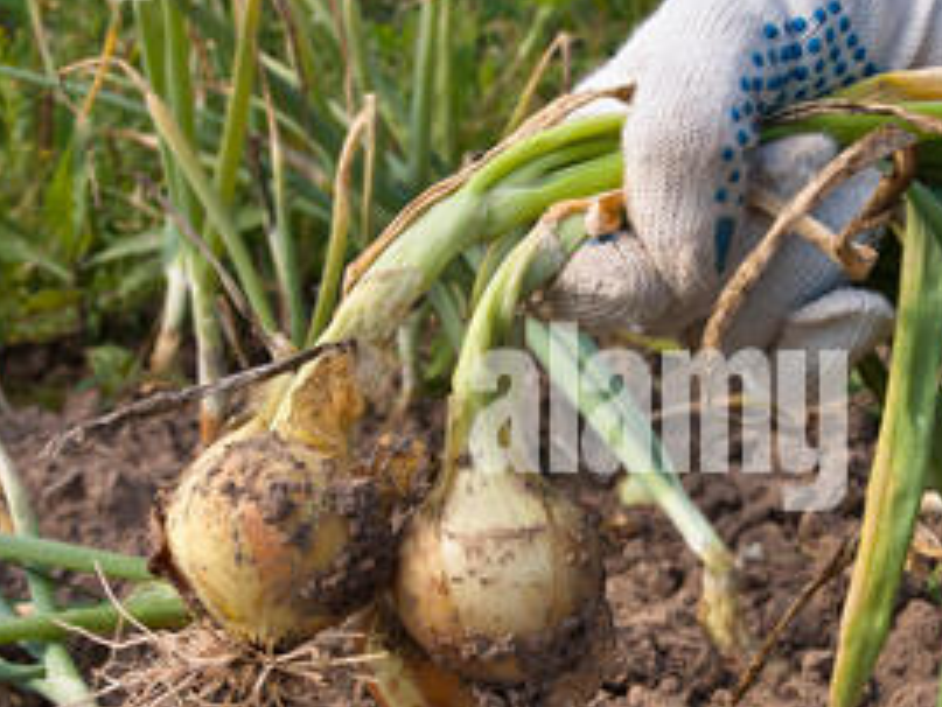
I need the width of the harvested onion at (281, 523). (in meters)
0.071 meters.
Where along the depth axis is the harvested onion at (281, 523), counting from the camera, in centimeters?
83.3 centimeters.
